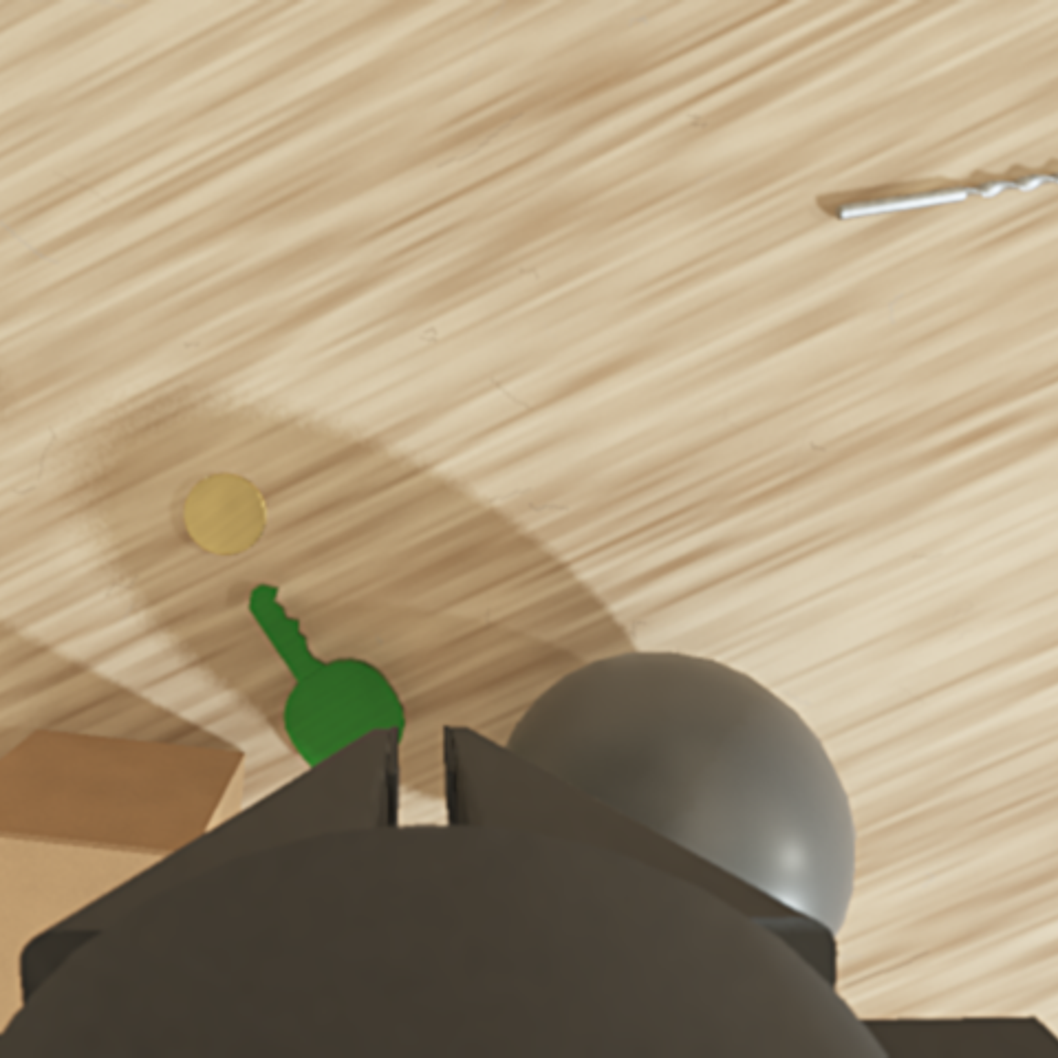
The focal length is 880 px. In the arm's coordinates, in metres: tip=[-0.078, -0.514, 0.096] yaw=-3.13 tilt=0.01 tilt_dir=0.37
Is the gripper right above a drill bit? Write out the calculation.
Drill bit: at (964, 192)
Spot straight below the gripper: (421, 657)
Offset right in the picture ~ 0.114 m
Offset up in the picture ~ 0.097 m
Picture right, in the arm's axes = (cos(yaw), sin(yaw)) = (cos(-3.13), sin(-3.13)) = (-1.000, -0.012)
Picture up, in the arm's axes = (-sin(yaw), cos(yaw)) = (0.012, -1.000)
Move = offset right * picture right + offset up * picture up = 0.114 * (-1.000, -0.012) + 0.097 * (0.012, -1.000) = (-0.113, -0.098) m
Target = tip + move = (-0.078, -0.514) + (-0.113, -0.098) = (-0.191, -0.612) m
Length of the move = sqrt((-0.113)**2 + (-0.098)**2) = 0.150 m
Lined up (within 0.02 m)? 0.150 >= 0.02, so no
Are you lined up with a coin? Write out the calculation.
Coin: at (225, 514)
Spot straight below the gripper: (421, 657)
Offset right in the picture ~ -0.043 m
Offset up in the picture ~ 0.033 m
Picture right, in the arm's axes = (cos(yaw), sin(yaw)) = (cos(-3.13), sin(-3.13)) = (-1.000, -0.012)
Picture up, in the arm's axes = (-sin(yaw), cos(yaw)) = (0.012, -1.000)
Move = offset right * picture right + offset up * picture up = -0.043 * (-1.000, -0.012) + 0.033 * (0.012, -1.000) = (0.043, -0.032) m
Target = tip + move = (-0.078, -0.514) + (0.043, -0.032) = (-0.035, -0.546) m
Length of the move = sqrt(0.043**2 + (-0.032)**2) = 0.054 m
Lined up (within 0.02 m)? 0.054 >= 0.02, so no
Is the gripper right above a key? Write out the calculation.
Key: at (325, 688)
Spot straight below the gripper: (421, 657)
Offset right in the picture ~ -0.022 m
Offset up in the picture ~ -0.006 m
Picture right, in the arm's axes = (cos(yaw), sin(yaw)) = (cos(-3.13), sin(-3.13)) = (-1.000, -0.012)
Picture up, in the arm's axes = (-sin(yaw), cos(yaw)) = (0.012, -1.000)
Move = offset right * picture right + offset up * picture up = -0.022 * (-1.000, -0.012) + (-0.006) * (0.012, -1.000) = (0.022, 0.006) m
Target = tip + move = (-0.078, -0.514) + (0.022, 0.006) = (-0.056, -0.508) m
Length of the move = sqrt(0.022**2 + 0.006**2) = 0.023 m
Lined up (within 0.02 m)? 0.023 >= 0.02, so no
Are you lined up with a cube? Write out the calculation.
Cube: at (47, 856)
Spot straight below the gripper: (421, 657)
Offset right in the picture ~ -0.067 m
Offset up in the picture ~ -0.021 m
Picture right, in the arm's axes = (cos(yaw), sin(yaw)) = (cos(-3.13), sin(-3.13)) = (-1.000, -0.012)
Picture up, in the arm's axes = (-sin(yaw), cos(yaw)) = (0.012, -1.000)
Move = offset right * picture right + offset up * picture up = -0.067 * (-1.000, -0.012) + (-0.021) * (0.012, -1.000) = (0.067, 0.022) m
Target = tip + move = (-0.078, -0.514) + (0.067, 0.022) = (-0.011, -0.492) m
Length of the move = sqrt(0.067**2 + 0.022**2) = 0.071 m
Lined up (within 0.02 m)? 0.071 >= 0.02, so no
